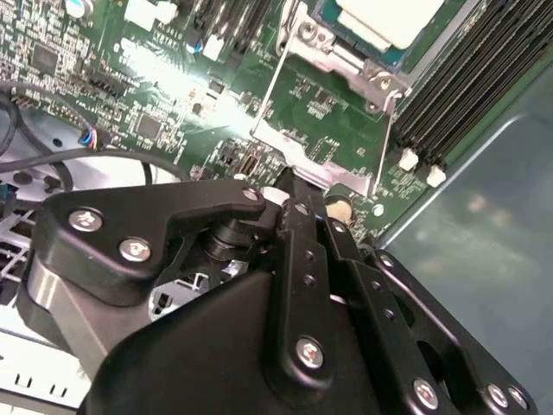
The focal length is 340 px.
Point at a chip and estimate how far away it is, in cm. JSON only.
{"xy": [149, 129], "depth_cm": 19.3}
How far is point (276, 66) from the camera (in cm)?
17.3
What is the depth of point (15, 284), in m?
0.175
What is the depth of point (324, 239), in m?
0.126
